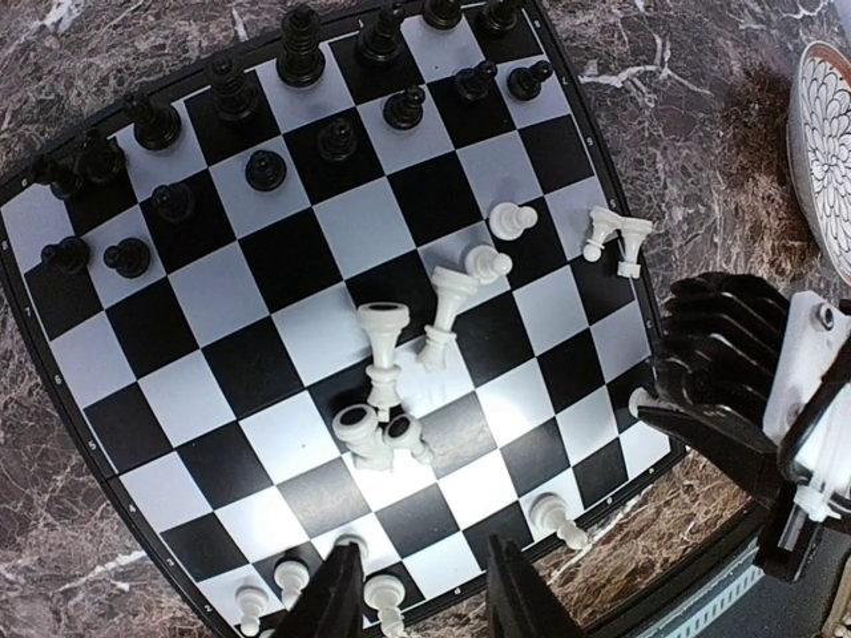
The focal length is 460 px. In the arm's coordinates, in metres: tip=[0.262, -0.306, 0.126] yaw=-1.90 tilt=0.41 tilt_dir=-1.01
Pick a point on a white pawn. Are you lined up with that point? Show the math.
White pawn: at (509, 218)
Spot straight below the gripper: (365, 442)
Error right in the picture ≈ 0.060 m
Error up in the picture ≈ 0.085 m
Picture right, in the arm's axes = (cos(yaw), sin(yaw)) = (cos(-1.90), sin(-1.90)) = (-0.323, -0.946)
Picture up, in the arm's axes = (-sin(yaw), cos(yaw)) = (0.946, -0.323)
Move = error right × picture right + error up × picture up = 0.060 × (-0.323, -0.946) + 0.085 × (0.946, -0.323) = (0.061, -0.084) m
Target = tip + move = (0.262, -0.306) + (0.061, -0.084) = (0.323, -0.390) m
Length of the move = √(0.061² + (-0.084)²) = 0.104 m
Lined up (within 0.02 m)? 0.104 ≥ 0.02, so no
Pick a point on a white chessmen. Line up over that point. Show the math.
White chessmen: at (454, 286)
Spot straight below the gripper: (365, 442)
Error right in the picture ≈ 0.034 m
Error up in the picture ≈ 0.058 m
Picture right, in the arm's axes = (cos(yaw), sin(yaw)) = (cos(-1.90), sin(-1.90)) = (-0.323, -0.946)
Picture up, in the arm's axes = (-sin(yaw), cos(yaw)) = (0.946, -0.323)
Move = error right × picture right + error up × picture up = 0.034 × (-0.323, -0.946) + 0.058 × (0.946, -0.323) = (0.044, -0.051) m
Target = tip + move = (0.262, -0.306) + (0.044, -0.051) = (0.306, -0.357) m
Length of the move = √(0.044² + (-0.051)²) = 0.067 m
Lined up before moving (within 0.02 m)? 0.067 ≥ 0.02, so no
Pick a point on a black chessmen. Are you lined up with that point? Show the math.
Black chessmen: at (154, 120)
Spot straight below the gripper: (365, 442)
Error right in the picture ≈ -0.076 m
Error up in the picture ≈ 0.123 m
Picture right, in the arm's axes = (cos(yaw), sin(yaw)) = (cos(-1.90), sin(-1.90)) = (-0.323, -0.946)
Picture up, in the arm's axes = (-sin(yaw), cos(yaw)) = (0.946, -0.323)
Move = error right × picture right + error up × picture up = -0.076 × (-0.323, -0.946) + 0.123 × (0.946, -0.323) = (0.141, 0.032) m
Target = tip + move = (0.262, -0.306) + (0.141, 0.032) = (0.403, -0.274) m
Length of the move = √(0.141² + 0.032²) = 0.145 m
Lined up (within 0.02 m)? 0.145 ≥ 0.02, so no
